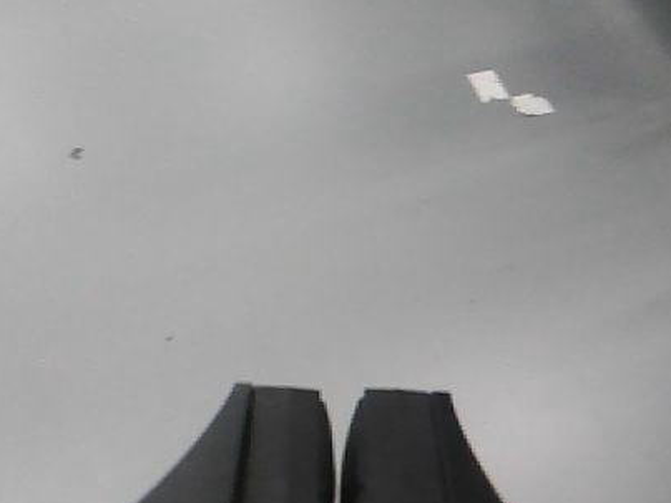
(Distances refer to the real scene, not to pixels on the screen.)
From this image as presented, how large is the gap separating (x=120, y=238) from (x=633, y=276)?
0.80 m

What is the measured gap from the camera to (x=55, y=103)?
4.451 feet

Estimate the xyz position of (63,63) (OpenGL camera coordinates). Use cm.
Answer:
(-45.7, 31.6, -139.5)

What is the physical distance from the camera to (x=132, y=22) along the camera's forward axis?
146.1 centimetres

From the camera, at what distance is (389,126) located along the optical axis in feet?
4.71

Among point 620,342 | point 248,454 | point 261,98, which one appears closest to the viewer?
point 248,454

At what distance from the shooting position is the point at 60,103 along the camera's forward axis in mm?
1357

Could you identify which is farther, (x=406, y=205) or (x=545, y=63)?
(x=545, y=63)

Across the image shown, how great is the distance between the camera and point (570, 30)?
1.62 meters

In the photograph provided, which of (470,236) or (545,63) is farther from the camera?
(545,63)

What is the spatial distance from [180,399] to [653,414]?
0.67 metres

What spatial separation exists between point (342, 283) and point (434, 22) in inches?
23.72

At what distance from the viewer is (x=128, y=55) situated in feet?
4.67

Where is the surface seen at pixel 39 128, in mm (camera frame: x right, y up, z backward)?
(-477, 198, -1331)

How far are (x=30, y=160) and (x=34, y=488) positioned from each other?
1.699ft

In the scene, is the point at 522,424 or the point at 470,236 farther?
the point at 470,236

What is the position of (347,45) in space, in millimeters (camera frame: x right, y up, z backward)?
(23, 378, -1521)

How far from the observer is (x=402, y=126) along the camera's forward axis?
4.727 ft

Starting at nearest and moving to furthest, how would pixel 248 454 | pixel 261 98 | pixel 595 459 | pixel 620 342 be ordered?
pixel 248 454 → pixel 595 459 → pixel 620 342 → pixel 261 98

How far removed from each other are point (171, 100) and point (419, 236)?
47.6cm

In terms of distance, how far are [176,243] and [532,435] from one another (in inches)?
23.35

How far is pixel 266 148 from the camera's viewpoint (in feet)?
4.51

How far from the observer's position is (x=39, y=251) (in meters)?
1.22
